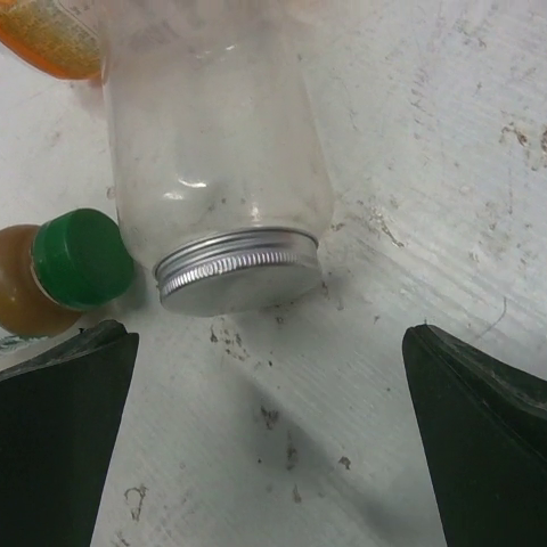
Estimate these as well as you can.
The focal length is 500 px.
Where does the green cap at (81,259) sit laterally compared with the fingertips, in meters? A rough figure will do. left by 0.07
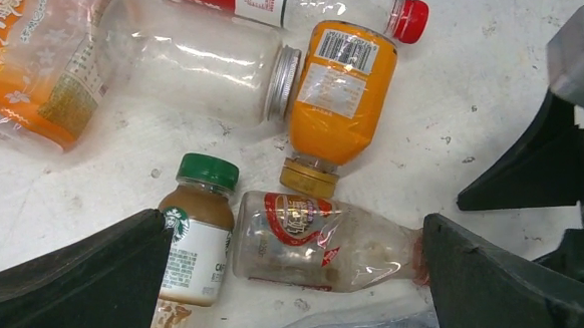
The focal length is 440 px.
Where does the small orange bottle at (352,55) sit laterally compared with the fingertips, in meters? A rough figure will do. right by 0.03
